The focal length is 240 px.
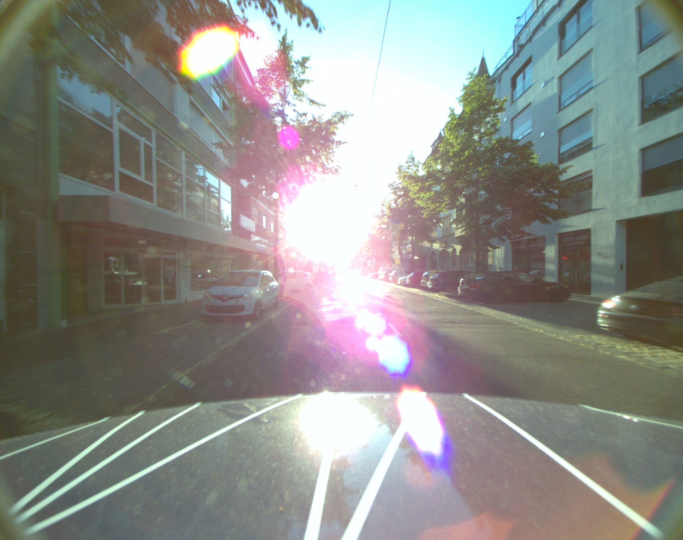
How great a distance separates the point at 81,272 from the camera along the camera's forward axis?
7.94 m

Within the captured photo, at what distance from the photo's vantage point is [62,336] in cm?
565

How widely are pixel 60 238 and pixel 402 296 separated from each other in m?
14.1

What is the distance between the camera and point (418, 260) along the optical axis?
126 ft

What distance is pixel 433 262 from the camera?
3333cm

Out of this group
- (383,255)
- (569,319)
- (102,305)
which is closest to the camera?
(569,319)

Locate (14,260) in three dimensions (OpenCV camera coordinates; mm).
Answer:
(-6857, -254, 5010)

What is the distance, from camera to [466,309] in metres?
9.88

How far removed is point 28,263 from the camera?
17.1 ft

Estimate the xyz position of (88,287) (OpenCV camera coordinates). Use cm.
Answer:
(-865, 50, 816)

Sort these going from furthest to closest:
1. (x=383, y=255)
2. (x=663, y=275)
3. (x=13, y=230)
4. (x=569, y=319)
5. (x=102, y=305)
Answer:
(x=383, y=255) > (x=663, y=275) > (x=102, y=305) > (x=569, y=319) > (x=13, y=230)

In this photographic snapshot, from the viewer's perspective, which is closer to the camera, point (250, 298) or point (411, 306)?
point (250, 298)

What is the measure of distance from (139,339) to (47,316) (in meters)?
2.16

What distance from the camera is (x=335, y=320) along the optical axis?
307 inches

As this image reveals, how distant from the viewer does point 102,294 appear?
28.1 feet

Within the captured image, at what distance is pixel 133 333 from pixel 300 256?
110ft

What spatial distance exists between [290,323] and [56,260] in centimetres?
582

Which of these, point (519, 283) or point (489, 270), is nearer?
point (519, 283)

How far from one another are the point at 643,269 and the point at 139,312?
20.2 meters

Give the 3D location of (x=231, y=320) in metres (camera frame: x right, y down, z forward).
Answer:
(-3.17, 1.36, 6.85)

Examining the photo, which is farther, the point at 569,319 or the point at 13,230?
the point at 569,319

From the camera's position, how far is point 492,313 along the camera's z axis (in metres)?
9.06

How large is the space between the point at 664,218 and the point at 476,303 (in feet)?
25.0
